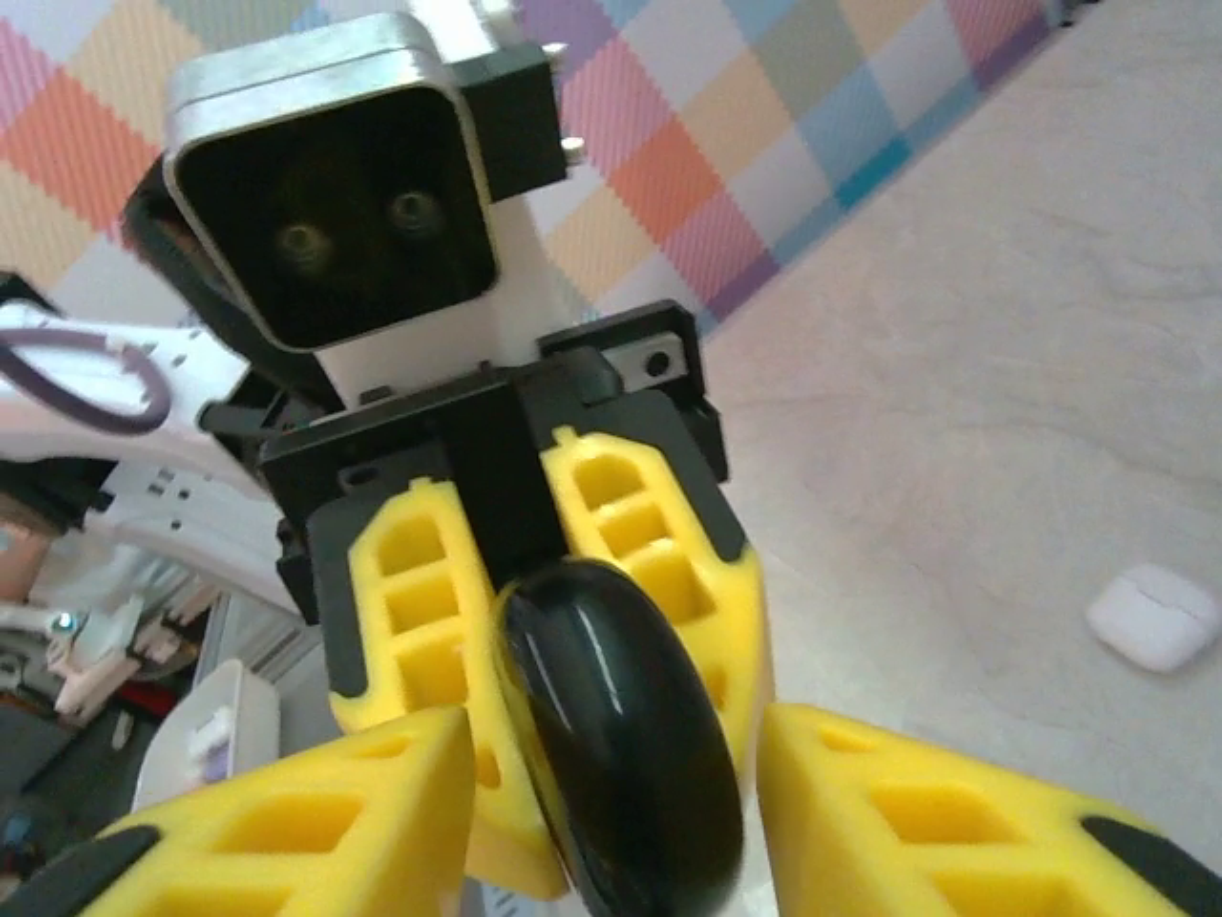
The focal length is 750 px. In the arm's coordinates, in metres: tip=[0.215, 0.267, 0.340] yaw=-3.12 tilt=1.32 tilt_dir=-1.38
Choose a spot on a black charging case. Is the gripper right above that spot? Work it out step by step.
Black charging case: at (631, 822)
Spot straight below the gripper: (614, 744)
Offset right in the picture ~ 0.006 m
Offset up in the picture ~ -0.012 m
Picture right, in the arm's axes = (cos(yaw), sin(yaw)) = (cos(-3.12), sin(-3.12)) = (-1.000, -0.022)
Picture up, in the arm's axes = (-sin(yaw), cos(yaw)) = (0.022, -1.000)
Move = offset right * picture right + offset up * picture up = 0.006 * (-1.000, -0.022) + (-0.012) * (0.022, -1.000) = (-0.006, 0.012) m
Target = tip + move = (0.215, 0.267) + (-0.006, 0.012) = (0.209, 0.279) m
Length of the move = sqrt((-0.006)**2 + 0.012**2) = 0.013 m
Lined up (within 0.02 m)? 0.013 < 0.02, so yes
